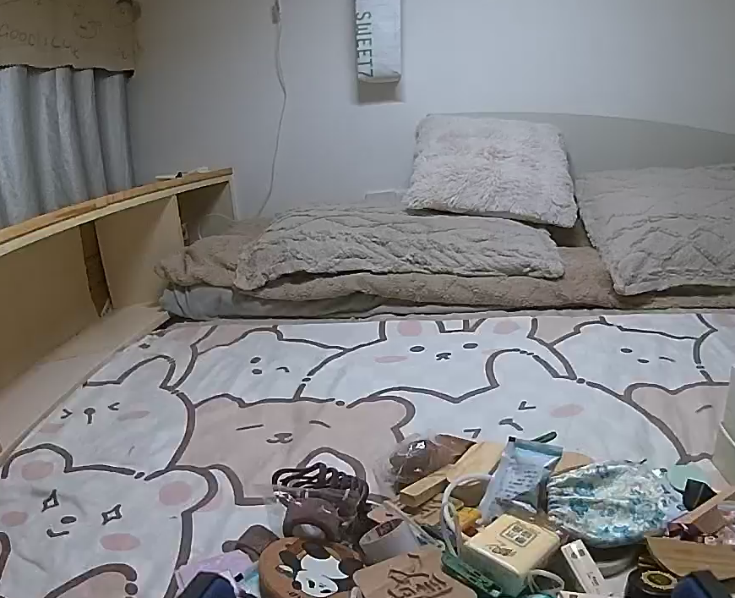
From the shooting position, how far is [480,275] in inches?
40.20

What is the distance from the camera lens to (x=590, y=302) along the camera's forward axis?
97.5 centimetres

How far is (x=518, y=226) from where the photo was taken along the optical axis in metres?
1.125

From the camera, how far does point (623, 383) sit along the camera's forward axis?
0.648 metres

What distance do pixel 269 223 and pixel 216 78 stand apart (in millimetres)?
541

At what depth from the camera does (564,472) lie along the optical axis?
1.361ft

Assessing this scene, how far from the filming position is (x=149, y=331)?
3.345 feet

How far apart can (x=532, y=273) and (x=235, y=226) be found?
856 millimetres

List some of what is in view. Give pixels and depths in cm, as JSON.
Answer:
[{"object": "white hanging bag", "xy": [377, 36], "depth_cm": 122.1}]

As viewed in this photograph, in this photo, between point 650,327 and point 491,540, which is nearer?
point 491,540

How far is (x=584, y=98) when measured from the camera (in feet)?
4.198

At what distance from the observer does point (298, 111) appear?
1405 millimetres

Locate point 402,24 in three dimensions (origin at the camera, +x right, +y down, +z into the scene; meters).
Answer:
(0.063, -0.767, 1.293)

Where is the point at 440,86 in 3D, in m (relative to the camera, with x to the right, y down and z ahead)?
(0.174, -0.588, 1.332)

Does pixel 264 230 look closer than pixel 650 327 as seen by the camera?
No

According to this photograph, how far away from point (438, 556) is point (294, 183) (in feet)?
4.144

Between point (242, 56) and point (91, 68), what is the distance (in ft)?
1.416

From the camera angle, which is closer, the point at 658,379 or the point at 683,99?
the point at 658,379
